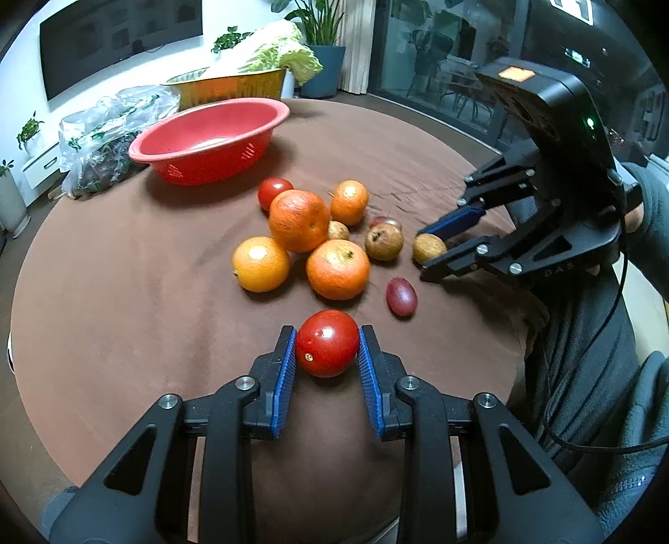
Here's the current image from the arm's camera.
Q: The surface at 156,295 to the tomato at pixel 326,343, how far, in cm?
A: About 14 centimeters apart.
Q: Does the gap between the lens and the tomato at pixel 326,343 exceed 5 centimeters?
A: yep
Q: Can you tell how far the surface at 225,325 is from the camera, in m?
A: It's 0.15 meters away.
